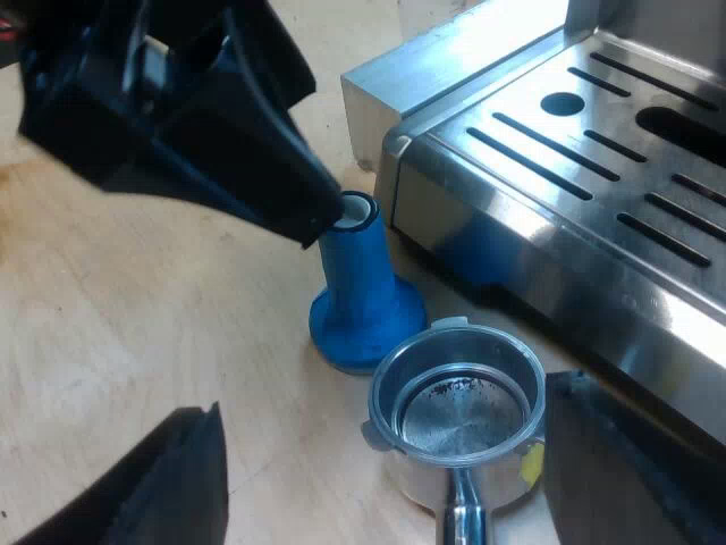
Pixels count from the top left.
Query: Work out how far the stainless-steel espresso machine at 590,227 is from the camera's viewpoint. A rough figure will do. Tell me briefly.
Result: Approximately 0.25 m.
Query: What's the camera's distance to the pale wooden tabletop at 136,318? A rough figure will do. Tell me briefly.
Result: Roughly 0.33 m from the viewpoint.
Query: Camera-to-steel basket at 499,352 range? A rough figure will do. Answer in a sentence.
Result: The depth is 0.25 m.
Query: Work out how far the pale wooden tabletop at 136,318 is from the steel basket at 499,352. A rough figure will do. Tell me briefly.
Result: Estimated: 0.18 m.
Query: Find the distance between the spot at 674,183 and the camera. A rough figure will do. Answer in a sentence.
Result: I'd estimate 0.26 m.
